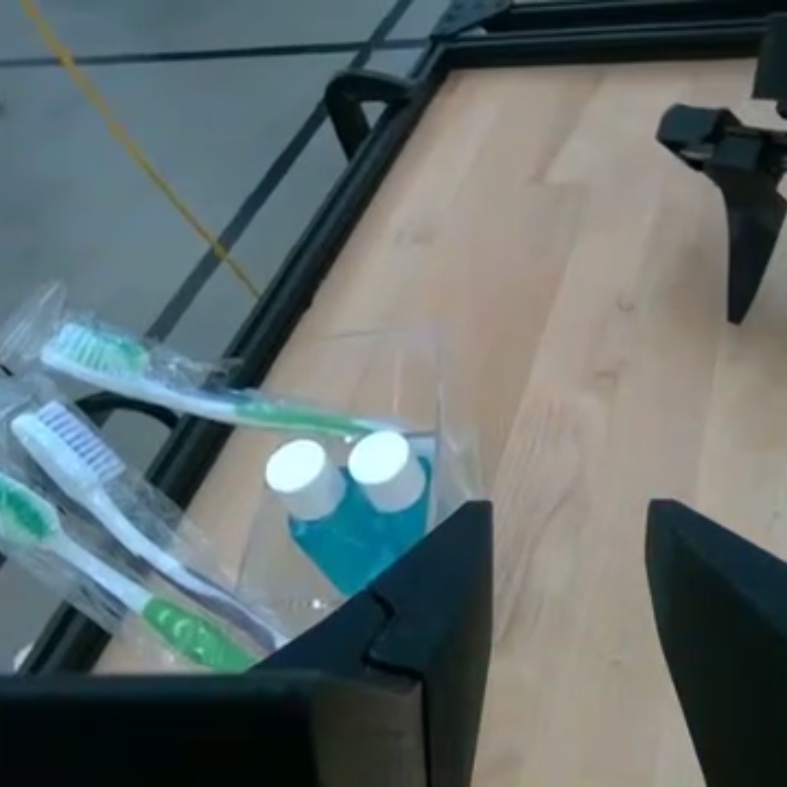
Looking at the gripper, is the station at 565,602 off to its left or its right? right
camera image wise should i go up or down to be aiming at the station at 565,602 down
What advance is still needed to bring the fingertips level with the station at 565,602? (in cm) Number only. 15.4
